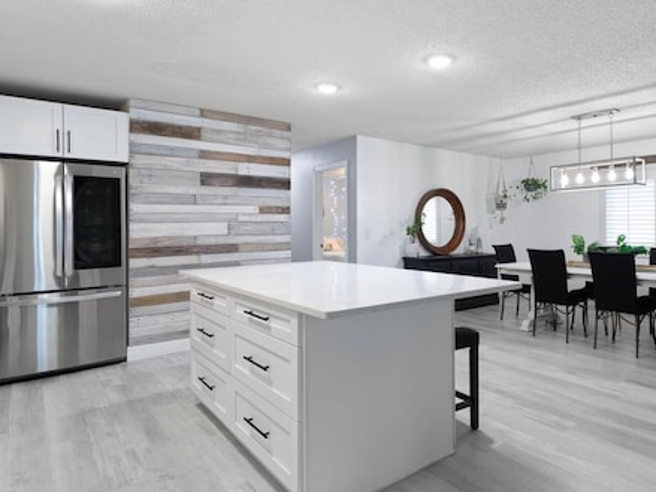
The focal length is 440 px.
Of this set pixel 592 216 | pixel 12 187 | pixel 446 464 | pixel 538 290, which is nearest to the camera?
pixel 446 464

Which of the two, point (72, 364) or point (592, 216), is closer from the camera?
point (72, 364)

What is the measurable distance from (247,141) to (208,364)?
268 centimetres

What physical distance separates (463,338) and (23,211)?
346cm

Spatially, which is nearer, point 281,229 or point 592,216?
point 281,229

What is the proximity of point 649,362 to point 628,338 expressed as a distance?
859mm

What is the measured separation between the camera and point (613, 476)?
204 centimetres

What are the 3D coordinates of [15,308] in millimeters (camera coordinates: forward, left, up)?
(3739, 2377, -469)

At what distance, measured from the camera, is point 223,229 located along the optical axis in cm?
465

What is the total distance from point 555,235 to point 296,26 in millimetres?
5698

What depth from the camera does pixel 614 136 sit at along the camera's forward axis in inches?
208

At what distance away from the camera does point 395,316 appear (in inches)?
81.1

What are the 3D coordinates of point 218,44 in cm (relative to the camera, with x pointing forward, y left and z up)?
(287, 69, 130)

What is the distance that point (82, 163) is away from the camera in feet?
13.0

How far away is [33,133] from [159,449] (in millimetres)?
2771

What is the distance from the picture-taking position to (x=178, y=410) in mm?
3084

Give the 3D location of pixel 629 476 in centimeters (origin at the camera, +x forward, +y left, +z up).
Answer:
(203, -144, -110)

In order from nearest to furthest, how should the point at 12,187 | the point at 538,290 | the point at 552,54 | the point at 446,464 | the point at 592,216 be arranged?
the point at 446,464
the point at 552,54
the point at 12,187
the point at 538,290
the point at 592,216

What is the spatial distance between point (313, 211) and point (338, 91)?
9.72 ft

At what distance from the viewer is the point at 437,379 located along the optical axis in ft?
7.34

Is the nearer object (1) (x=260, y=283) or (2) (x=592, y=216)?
(1) (x=260, y=283)

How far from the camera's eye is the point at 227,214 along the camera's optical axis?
4.67 m

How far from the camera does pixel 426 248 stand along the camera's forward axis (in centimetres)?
641
